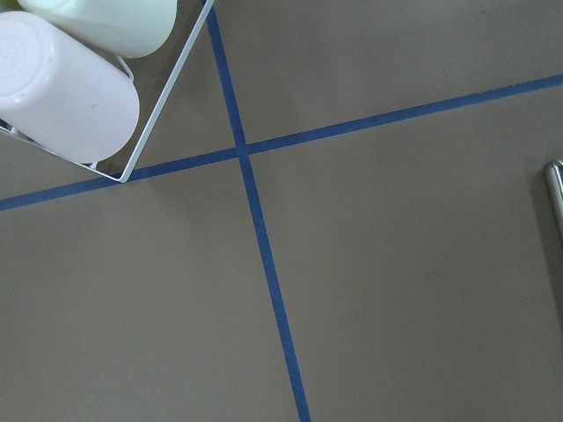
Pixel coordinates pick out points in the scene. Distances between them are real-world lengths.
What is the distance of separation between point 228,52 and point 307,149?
0.118 metres

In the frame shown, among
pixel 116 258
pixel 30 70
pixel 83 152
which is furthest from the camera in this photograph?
pixel 116 258

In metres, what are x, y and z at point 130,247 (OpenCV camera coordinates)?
(-0.137, 0.031, 0.371)

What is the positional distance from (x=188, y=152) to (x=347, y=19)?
0.196m

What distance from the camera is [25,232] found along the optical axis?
1.205 ft

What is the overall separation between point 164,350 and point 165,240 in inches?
3.88

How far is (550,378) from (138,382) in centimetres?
37.9

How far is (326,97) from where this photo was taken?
0.385 meters

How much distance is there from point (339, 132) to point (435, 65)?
4.48 inches

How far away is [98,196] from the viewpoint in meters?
0.372

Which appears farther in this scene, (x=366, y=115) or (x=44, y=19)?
(x=366, y=115)

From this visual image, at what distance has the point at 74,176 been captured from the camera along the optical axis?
14.63 inches

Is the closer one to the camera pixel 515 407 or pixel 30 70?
pixel 30 70

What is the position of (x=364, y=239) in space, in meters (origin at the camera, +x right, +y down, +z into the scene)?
(0.077, 0.024, 0.380)

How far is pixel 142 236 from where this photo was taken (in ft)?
1.219

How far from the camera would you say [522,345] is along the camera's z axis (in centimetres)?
38.0

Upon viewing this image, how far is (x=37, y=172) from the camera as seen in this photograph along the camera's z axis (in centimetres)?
37.1

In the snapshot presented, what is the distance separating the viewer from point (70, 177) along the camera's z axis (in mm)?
371

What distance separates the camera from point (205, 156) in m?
0.378

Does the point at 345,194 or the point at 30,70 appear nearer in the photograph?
the point at 30,70

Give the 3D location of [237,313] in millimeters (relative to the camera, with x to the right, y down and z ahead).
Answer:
(-40, 91, 371)

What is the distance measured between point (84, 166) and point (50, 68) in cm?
15.8

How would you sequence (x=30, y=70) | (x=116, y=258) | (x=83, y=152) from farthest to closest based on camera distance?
(x=116, y=258) → (x=83, y=152) → (x=30, y=70)
